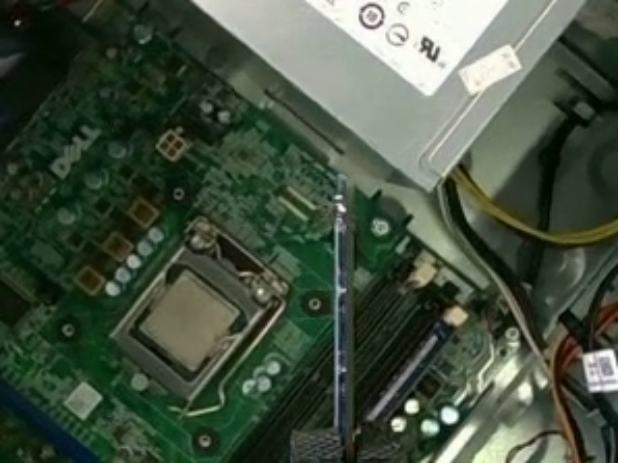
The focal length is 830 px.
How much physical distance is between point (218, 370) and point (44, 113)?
13.2cm

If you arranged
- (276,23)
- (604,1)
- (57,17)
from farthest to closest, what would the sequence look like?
(57,17), (604,1), (276,23)

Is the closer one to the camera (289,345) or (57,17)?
(57,17)

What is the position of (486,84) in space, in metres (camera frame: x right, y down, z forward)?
(0.046, -0.038, 0.210)

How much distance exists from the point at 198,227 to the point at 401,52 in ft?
0.53

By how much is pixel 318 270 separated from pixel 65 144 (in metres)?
0.12

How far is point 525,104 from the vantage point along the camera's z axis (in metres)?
0.36

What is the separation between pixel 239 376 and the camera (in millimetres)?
358

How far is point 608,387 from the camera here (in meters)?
0.28

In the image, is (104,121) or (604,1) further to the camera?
(104,121)

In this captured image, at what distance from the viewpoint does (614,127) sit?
363 millimetres

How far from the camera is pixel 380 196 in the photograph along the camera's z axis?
363 millimetres

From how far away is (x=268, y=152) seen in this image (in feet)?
1.16

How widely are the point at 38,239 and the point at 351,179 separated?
0.449ft

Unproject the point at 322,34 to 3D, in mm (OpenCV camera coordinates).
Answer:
(3, -51, 209)

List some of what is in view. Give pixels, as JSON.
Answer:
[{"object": "ram", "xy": [345, 300]}]

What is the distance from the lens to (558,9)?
20.9 cm

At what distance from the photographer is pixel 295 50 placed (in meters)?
0.21
